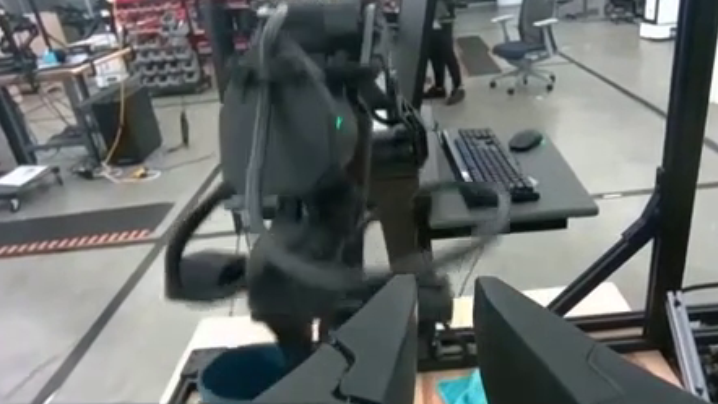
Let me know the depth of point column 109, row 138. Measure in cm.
Approximately 411.0 cm.
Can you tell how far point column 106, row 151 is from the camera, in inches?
Roughly 163.0 in.
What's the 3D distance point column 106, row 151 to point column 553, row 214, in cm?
It comes to 384.6 cm.
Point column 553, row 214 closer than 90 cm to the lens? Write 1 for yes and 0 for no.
0
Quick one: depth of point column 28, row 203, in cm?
384.5 cm or so.
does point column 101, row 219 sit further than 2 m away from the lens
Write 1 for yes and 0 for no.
1
